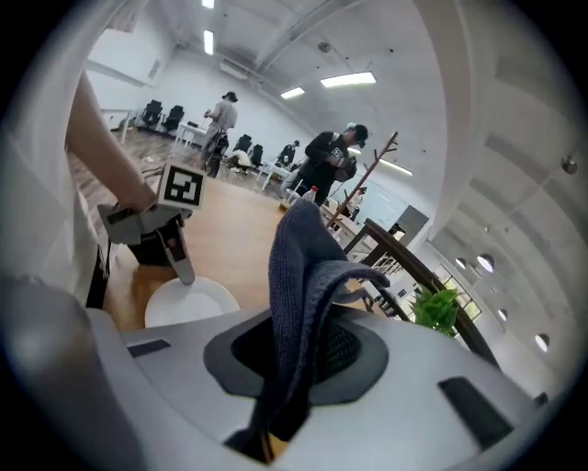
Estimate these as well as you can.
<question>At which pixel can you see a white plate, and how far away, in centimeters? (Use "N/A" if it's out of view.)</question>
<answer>(203, 300), 20.0 centimeters</answer>
